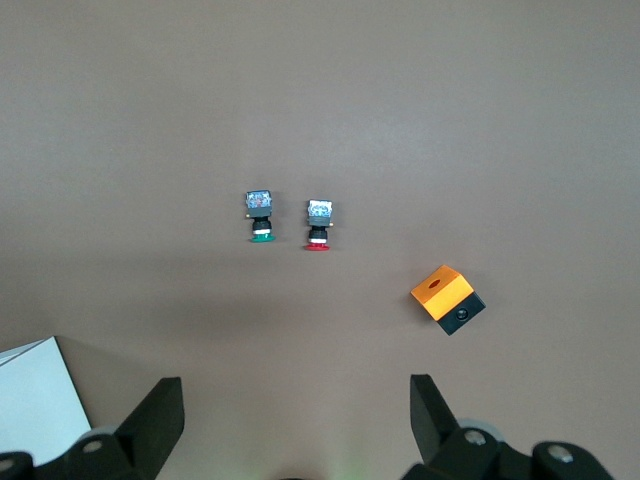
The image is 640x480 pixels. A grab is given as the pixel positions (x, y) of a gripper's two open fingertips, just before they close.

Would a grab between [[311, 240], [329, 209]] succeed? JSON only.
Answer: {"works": false, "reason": "too_narrow"}

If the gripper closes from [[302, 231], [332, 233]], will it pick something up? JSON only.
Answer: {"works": true}

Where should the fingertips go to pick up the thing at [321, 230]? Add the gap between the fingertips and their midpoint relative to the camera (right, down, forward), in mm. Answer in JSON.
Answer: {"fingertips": [[302, 224], [338, 225]], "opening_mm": 57, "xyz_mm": [-3, -27, 612]}

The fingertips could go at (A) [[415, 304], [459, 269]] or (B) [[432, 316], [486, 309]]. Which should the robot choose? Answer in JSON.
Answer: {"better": "A", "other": "finger_hits_object"}

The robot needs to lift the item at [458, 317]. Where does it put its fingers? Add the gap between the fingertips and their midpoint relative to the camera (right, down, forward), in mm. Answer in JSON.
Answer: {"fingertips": [[425, 319], [470, 281]], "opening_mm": 90, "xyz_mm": [194, 90, 594]}

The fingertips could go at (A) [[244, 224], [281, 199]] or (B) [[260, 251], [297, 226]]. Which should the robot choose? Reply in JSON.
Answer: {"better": "A", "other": "slips"}

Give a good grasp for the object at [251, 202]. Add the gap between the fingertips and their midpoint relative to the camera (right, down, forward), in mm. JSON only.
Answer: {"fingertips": [[242, 216], [277, 215]], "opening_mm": 56, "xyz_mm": [-98, -40, 608]}

